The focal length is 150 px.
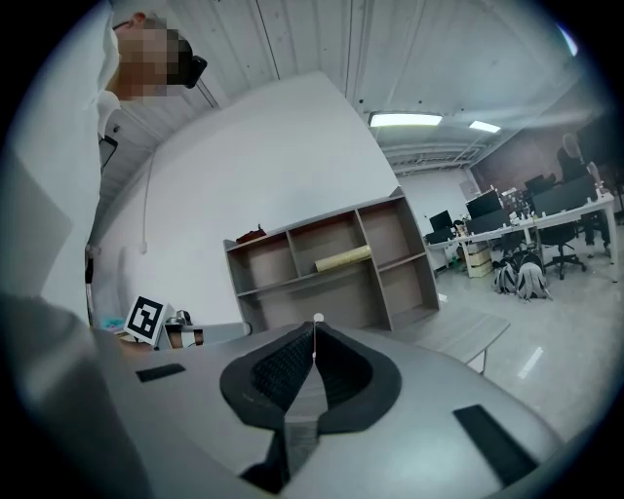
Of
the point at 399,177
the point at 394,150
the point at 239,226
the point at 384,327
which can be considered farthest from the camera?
the point at 399,177

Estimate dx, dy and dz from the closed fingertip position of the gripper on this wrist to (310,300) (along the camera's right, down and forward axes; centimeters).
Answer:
(0.1, 19.3, 61.0)

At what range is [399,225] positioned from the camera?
2.313ft

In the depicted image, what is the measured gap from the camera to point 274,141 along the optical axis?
81.4cm

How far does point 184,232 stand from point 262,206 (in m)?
0.60

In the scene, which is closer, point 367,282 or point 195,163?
point 367,282

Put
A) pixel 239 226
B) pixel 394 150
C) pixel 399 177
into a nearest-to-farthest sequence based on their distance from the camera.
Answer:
1. pixel 239 226
2. pixel 394 150
3. pixel 399 177

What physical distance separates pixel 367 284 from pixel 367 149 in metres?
0.79

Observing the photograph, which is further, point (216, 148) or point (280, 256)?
point (216, 148)

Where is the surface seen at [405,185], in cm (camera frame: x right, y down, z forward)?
(224.2, -158.8, 300.4)

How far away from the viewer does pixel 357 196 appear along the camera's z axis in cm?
73.6

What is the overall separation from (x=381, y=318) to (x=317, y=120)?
4.177 feet

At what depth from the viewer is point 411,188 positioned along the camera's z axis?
2.98 metres

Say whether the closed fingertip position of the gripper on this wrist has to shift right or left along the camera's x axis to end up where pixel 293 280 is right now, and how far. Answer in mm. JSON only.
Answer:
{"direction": "left", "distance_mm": 66}

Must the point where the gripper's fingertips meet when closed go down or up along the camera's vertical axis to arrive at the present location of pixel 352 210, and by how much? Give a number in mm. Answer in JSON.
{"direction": "up", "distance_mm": 232}

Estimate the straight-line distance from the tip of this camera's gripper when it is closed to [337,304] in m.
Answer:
0.65

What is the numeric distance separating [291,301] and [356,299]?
330mm

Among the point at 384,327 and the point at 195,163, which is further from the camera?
the point at 195,163

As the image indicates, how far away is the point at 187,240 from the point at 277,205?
659 millimetres

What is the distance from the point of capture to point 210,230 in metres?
0.79

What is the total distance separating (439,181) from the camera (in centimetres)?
290.9

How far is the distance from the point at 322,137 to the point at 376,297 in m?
0.98

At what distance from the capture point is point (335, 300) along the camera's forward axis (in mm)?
707

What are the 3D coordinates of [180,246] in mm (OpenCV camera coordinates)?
(-889, -39, 804)

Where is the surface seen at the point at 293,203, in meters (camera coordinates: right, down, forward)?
(-0.095, -0.260, 0.760)

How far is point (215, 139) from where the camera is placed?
0.87 m

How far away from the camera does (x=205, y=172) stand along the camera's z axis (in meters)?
0.84
